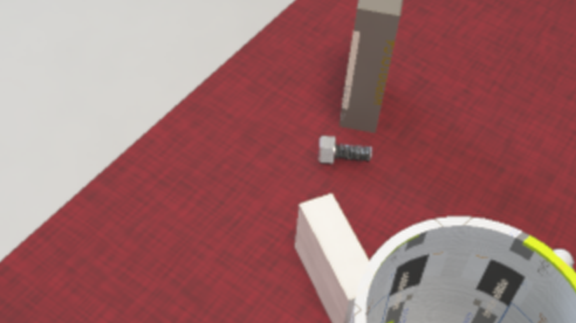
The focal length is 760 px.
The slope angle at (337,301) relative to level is 90 deg.
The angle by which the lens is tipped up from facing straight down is 39 deg.
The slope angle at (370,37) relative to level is 90 deg.
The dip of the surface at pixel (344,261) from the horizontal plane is 0 deg.
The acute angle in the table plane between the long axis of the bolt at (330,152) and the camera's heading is 89 deg.
